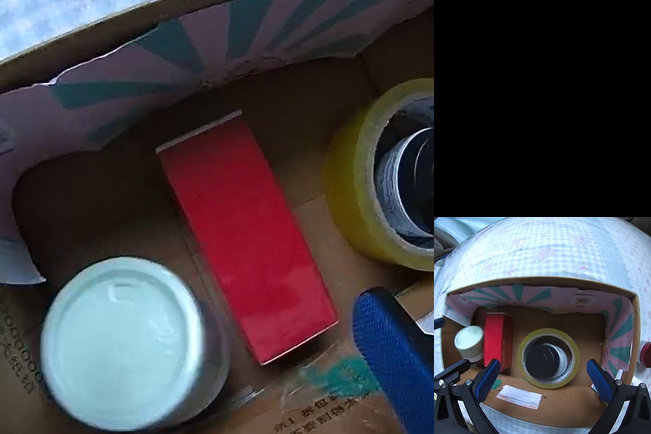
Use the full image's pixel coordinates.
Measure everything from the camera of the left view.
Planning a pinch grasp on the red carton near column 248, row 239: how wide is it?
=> Approx. 42mm
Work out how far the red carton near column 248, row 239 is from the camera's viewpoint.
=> Approx. 172mm
